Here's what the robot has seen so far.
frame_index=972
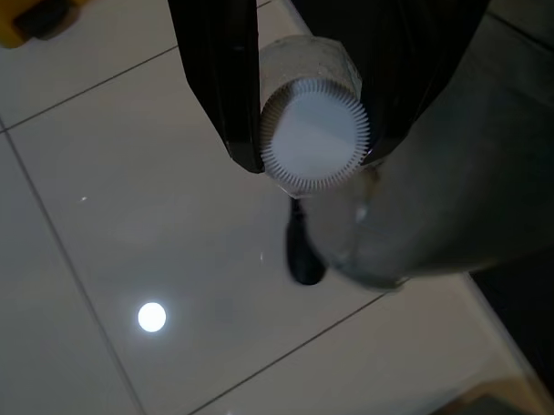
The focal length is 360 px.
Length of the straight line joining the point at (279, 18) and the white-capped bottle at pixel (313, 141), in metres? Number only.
0.634
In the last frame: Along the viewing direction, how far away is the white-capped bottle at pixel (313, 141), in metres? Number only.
0.095
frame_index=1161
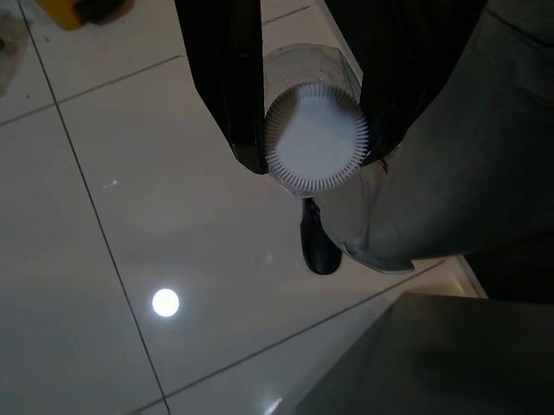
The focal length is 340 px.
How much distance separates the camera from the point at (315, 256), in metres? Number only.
0.567
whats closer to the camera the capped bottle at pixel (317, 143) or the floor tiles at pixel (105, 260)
capped bottle
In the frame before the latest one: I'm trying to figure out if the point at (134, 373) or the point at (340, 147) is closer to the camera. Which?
point at (340, 147)
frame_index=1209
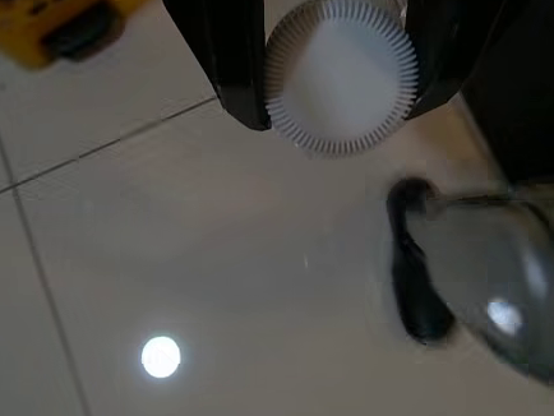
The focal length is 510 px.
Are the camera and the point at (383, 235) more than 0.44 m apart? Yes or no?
Yes.
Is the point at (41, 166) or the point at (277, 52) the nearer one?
point at (277, 52)
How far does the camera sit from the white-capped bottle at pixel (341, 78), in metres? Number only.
0.091
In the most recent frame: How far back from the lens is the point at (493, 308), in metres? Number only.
0.254
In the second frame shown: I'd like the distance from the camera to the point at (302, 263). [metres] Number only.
0.588
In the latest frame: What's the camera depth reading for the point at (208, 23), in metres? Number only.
0.073
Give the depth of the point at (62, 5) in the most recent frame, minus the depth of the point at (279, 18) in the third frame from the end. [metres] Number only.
-0.093
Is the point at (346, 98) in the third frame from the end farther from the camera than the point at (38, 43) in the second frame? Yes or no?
No.
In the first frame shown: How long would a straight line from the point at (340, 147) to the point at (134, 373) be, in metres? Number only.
0.594
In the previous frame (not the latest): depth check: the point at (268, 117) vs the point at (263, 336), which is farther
point at (263, 336)
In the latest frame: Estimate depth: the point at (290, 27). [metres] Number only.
0.087
